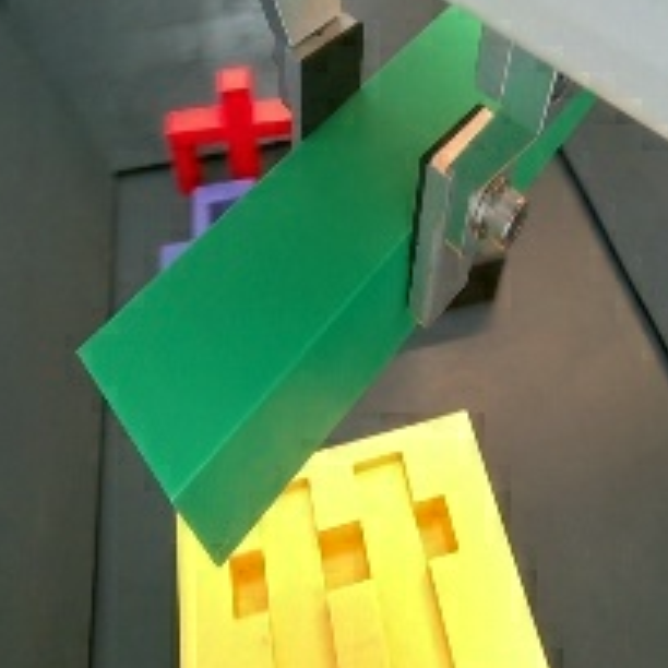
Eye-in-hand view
The camera sees pixel (581, 437) at a depth of 0.453 m.
Pixel (152, 8) is more remote from the camera than pixel (384, 371) by 0.110 m.
Between pixel (476, 302) and pixel (263, 551), the one that lies farther from the camera is pixel (476, 302).
Looking through the camera, pixel (227, 479) is about 0.120 m away.
The camera sees pixel (348, 460) at a depth of 0.390 m.
